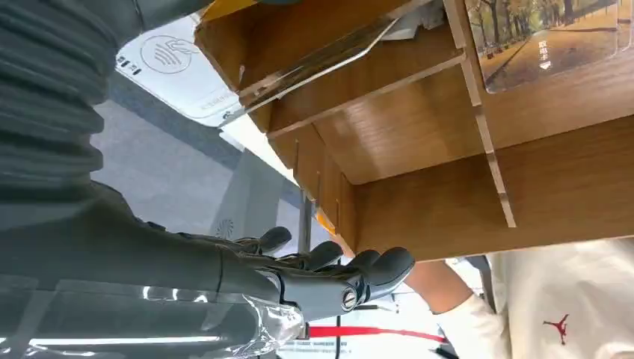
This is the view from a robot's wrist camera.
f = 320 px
Operator: Find the depth of the spot at [338, 151].
A: 38.2 cm
B: 22.6 cm
C: 13.4 cm
Robot: B
Operator: Which is at a greater distance from the camera, the spot at [512, 267] or the spot at [571, 88]?
A: the spot at [512, 267]
B: the spot at [571, 88]
Robot: A
Operator: Is it the case that the spot at [141, 172] is closer to the camera than the spot at [220, 95]?
A: Yes
B: No
Robot: B
Operator: Need depth of the spot at [387, 140] from the camera.
A: 42.4 cm
B: 21.1 cm
C: 14.9 cm
D: 29.9 cm
Robot: B
Operator: the depth at the spot at [258, 18]?
A: 17.8 cm
B: 55.0 cm
C: 96.5 cm
D: 31.3 cm
Robot: A
Operator: Can you measure the spot at [512, 267] to the spot at [220, 95]?
A: 77.6 cm
B: 119.0 cm
Robot: A
